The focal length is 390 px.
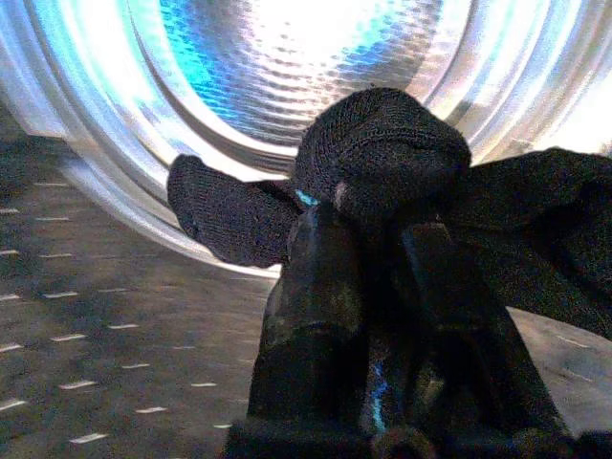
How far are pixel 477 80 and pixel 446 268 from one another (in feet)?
1.41

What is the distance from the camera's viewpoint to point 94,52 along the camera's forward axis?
0.39 metres

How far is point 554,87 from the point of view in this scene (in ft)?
1.29

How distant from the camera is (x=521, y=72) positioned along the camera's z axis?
404 millimetres

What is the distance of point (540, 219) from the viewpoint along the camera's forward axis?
8.9 centimetres

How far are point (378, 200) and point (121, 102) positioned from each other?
1.398 feet

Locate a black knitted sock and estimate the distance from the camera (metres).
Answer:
(373,158), 0.074 metres

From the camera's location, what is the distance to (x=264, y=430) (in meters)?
0.06

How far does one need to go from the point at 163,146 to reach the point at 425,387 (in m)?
0.44

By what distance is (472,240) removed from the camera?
0.09 metres

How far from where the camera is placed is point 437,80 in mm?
436

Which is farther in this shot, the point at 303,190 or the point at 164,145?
the point at 164,145

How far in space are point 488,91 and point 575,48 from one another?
8.2 centimetres

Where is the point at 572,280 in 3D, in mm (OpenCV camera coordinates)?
(61, 13, 88)

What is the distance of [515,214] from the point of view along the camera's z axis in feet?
0.28

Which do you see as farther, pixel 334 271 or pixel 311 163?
pixel 311 163

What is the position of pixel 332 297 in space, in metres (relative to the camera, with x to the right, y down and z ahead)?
(0.004, 0.011, 0.059)

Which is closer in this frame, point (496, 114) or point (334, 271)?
point (334, 271)
